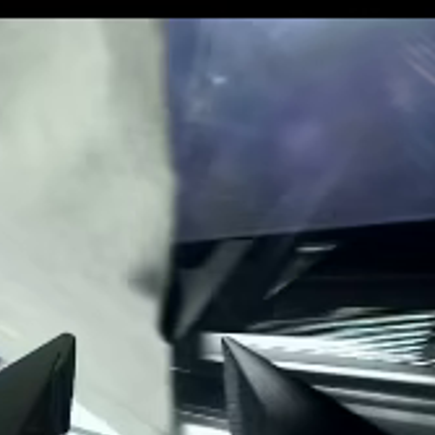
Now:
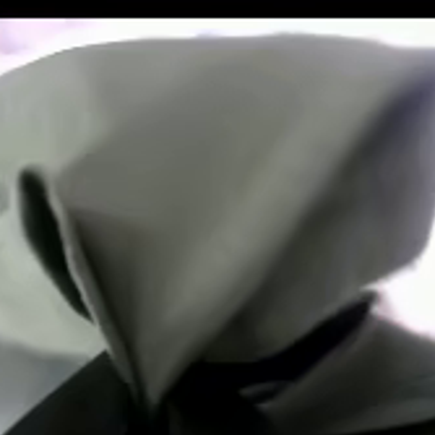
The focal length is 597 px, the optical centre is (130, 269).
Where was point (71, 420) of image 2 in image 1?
on the gripper
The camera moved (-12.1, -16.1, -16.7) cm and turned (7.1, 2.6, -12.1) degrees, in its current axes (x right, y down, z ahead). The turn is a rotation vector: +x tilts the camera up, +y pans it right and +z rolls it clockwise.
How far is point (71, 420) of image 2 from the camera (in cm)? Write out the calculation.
Same point in image 1: it moves with the camera, so can't triangulate
Depth ≈ 13.1 cm
